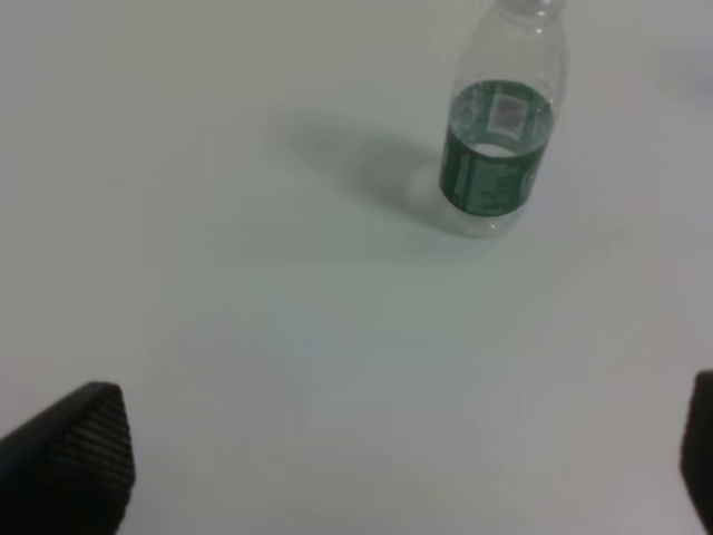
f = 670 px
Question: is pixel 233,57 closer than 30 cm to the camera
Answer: No.

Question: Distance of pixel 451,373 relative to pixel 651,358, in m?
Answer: Somewhere around 0.114 m.

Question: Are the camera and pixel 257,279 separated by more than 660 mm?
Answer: No.

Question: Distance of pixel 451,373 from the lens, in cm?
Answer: 37.1 cm.

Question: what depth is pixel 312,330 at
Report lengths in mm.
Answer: 384 mm from the camera.

